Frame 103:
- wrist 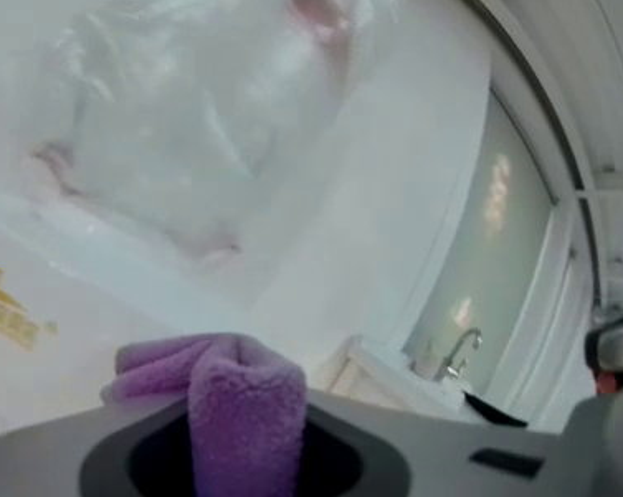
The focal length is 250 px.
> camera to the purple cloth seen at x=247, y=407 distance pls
It's roughly 0.06 meters from the lens.
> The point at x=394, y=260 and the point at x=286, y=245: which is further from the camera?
I think the point at x=394, y=260.
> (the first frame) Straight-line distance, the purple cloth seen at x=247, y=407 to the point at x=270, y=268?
Around 0.59 meters.
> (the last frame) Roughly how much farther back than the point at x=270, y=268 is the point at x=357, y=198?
My estimate is 0.11 meters.
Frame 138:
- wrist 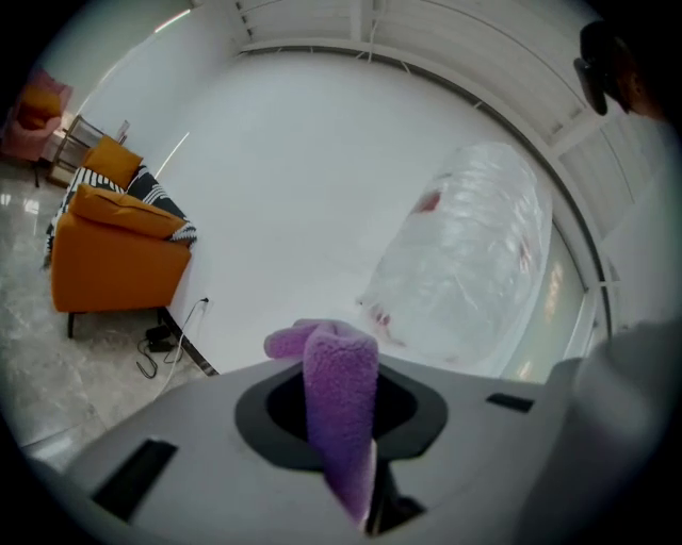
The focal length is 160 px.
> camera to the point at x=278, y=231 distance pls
Close to 0.69 meters.
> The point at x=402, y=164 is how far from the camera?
Depth: 0.69 meters.
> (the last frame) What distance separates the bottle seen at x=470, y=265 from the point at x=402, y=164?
The distance is about 0.76 meters.
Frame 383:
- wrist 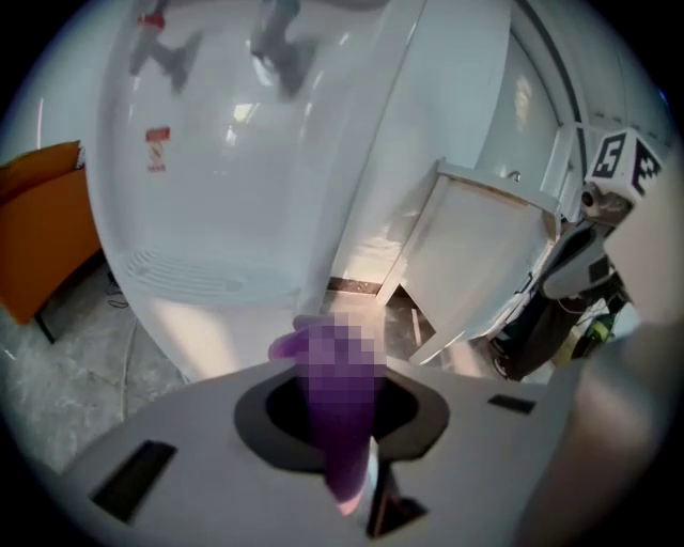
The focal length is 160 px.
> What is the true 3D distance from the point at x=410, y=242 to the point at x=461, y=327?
~0.45 meters
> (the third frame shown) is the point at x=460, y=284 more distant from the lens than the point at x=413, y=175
No
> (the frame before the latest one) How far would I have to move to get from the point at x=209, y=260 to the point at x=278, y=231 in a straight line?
Roughly 0.42 meters.
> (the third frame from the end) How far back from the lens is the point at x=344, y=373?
Estimated at 0.76 meters.
